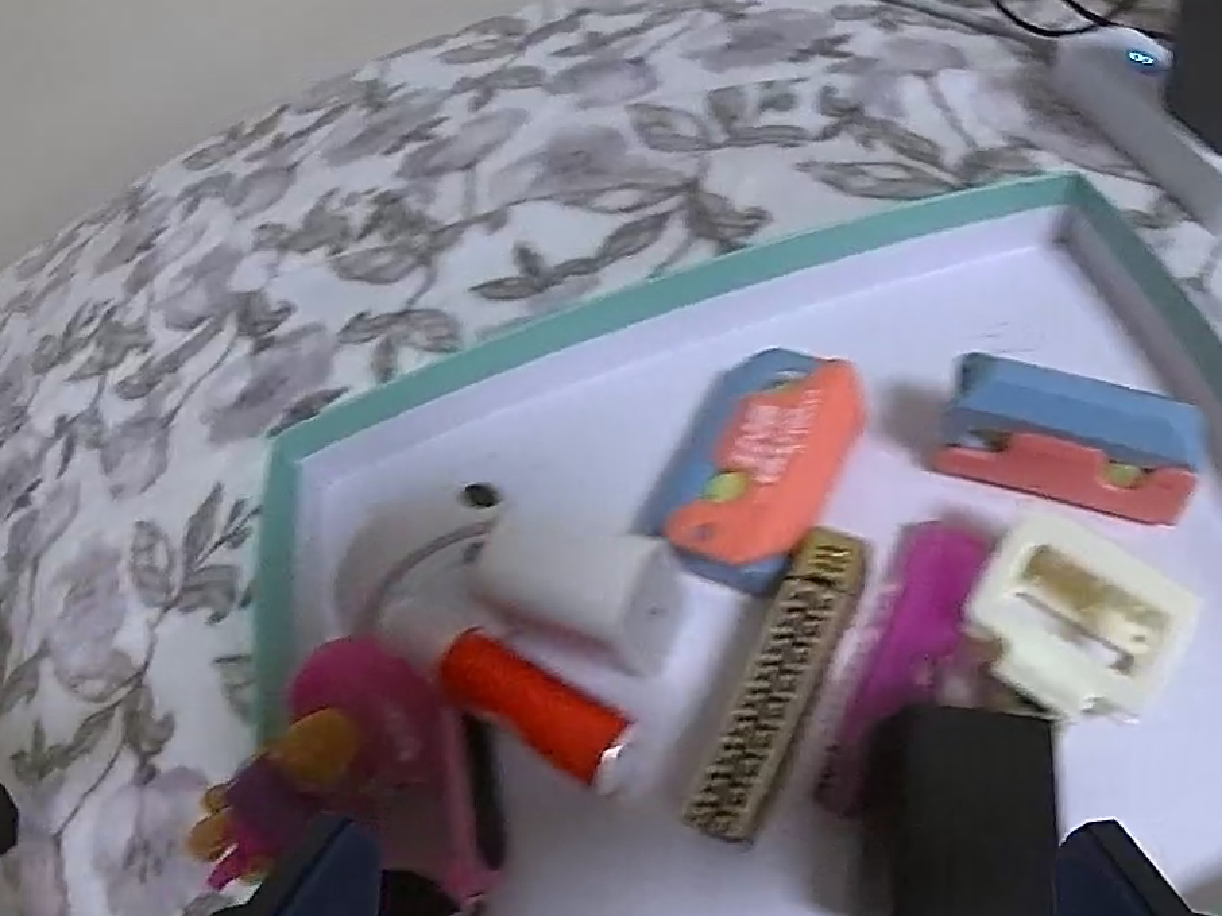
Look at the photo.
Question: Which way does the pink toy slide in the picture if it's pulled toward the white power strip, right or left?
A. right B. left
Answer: A.

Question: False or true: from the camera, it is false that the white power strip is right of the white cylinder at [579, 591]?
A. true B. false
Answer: B.

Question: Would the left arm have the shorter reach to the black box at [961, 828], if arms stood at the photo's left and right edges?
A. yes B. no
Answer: B.

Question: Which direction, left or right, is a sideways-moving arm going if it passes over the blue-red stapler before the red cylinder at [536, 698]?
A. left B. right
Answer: A.

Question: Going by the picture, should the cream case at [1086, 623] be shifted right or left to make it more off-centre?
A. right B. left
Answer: A.

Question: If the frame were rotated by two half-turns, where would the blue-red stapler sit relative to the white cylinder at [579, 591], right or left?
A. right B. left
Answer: A.

